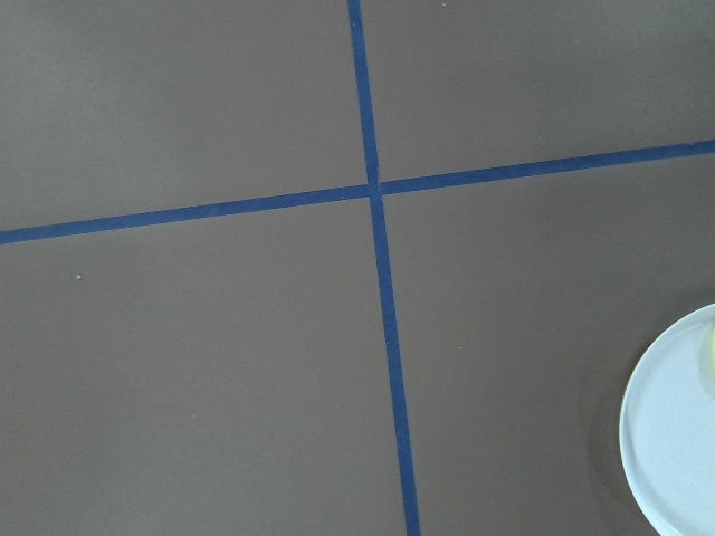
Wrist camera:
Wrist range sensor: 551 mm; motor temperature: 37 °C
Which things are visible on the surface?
Blue lines and a partly visible white plate.
Point (162,298) — depth?
40.0 cm
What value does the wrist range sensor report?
The wrist range sensor reports 551 mm.
Estimate the distance from the camera to point (345,102).
41.0 cm
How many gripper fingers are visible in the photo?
There are no gripper fingers visible in the photo.
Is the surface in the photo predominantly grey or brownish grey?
Yes, the surface is predominantly a brownish grey.
